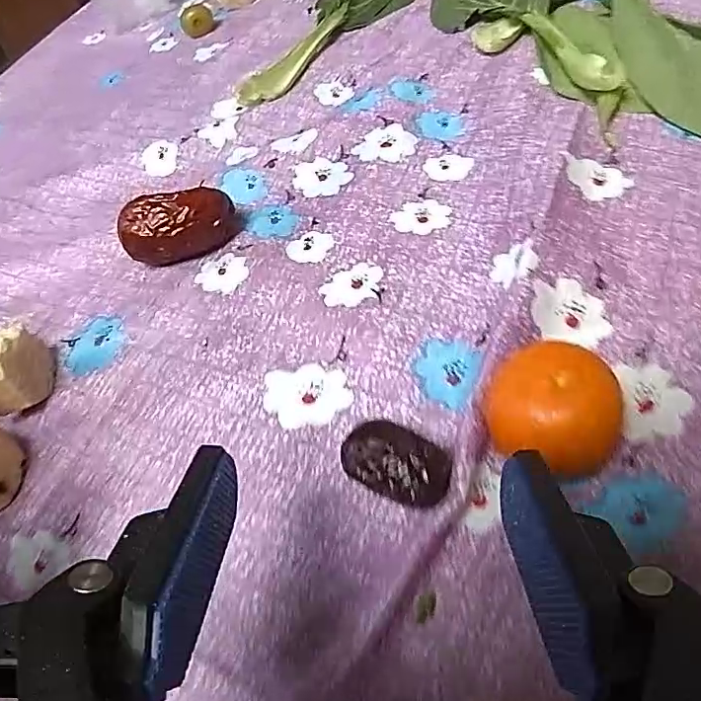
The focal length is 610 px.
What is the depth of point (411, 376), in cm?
16.8
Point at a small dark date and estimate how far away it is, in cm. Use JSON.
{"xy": [394, 461], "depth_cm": 13.9}
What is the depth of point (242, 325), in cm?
19.4
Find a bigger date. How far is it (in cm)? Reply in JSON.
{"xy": [174, 225], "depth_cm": 21.0}
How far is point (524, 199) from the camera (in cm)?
20.3
